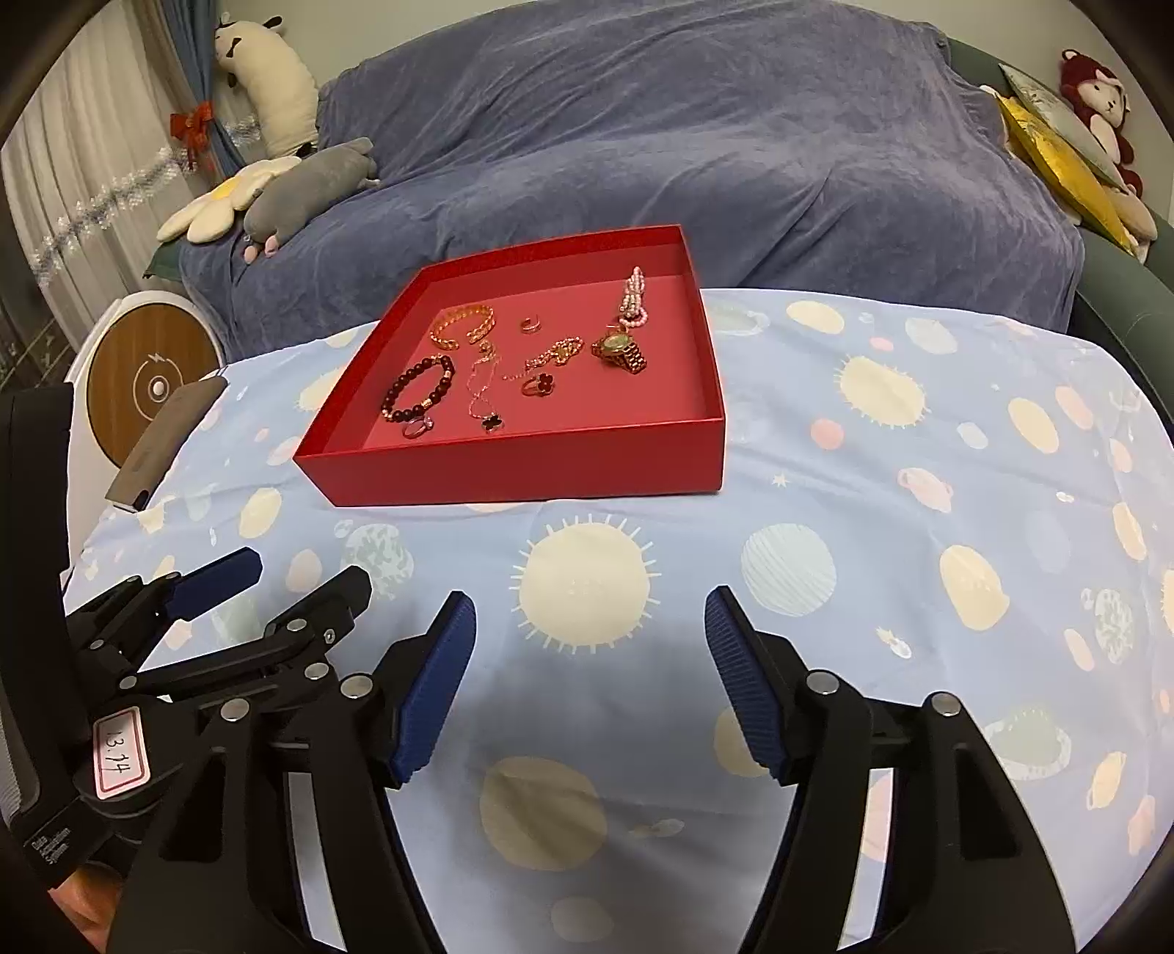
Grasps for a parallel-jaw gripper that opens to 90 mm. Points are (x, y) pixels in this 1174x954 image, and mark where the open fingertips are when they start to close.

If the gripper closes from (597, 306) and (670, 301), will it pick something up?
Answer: Yes

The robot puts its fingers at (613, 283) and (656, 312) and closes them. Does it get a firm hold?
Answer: No

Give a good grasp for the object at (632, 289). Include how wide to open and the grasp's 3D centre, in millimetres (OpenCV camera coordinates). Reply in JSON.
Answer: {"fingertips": [[608, 305], [655, 300]], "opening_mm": 37, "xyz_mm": [35, -138, 340]}

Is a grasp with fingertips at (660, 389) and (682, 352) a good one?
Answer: No

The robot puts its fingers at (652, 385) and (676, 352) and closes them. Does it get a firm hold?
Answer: No

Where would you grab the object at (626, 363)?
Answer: [[587, 365], [655, 352]]

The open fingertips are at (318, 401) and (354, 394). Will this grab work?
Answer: No

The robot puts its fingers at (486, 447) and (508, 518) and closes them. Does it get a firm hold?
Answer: Yes

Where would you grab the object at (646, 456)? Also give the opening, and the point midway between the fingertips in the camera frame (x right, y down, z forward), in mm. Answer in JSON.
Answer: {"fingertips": [[680, 404], [749, 432]], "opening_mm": 40, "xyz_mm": [65, -30, 224]}

